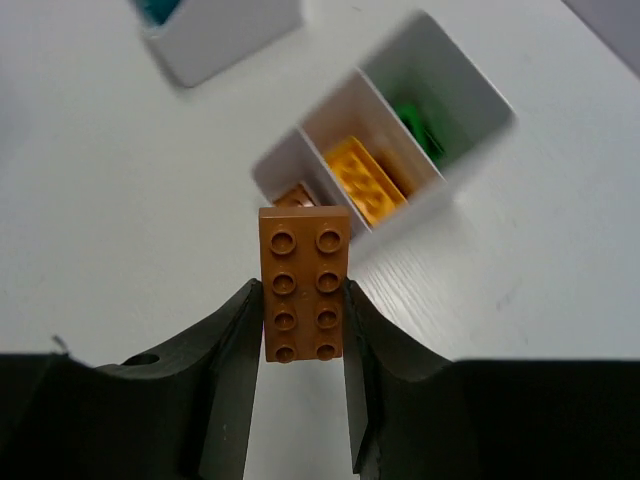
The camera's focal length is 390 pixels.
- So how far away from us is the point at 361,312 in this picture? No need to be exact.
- 11cm
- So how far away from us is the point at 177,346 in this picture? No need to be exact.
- 8cm
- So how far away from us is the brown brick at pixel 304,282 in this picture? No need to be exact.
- 14cm
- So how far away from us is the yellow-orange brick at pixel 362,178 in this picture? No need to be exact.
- 29cm
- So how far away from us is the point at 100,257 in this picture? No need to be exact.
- 36cm
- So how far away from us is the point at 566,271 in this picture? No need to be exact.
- 33cm
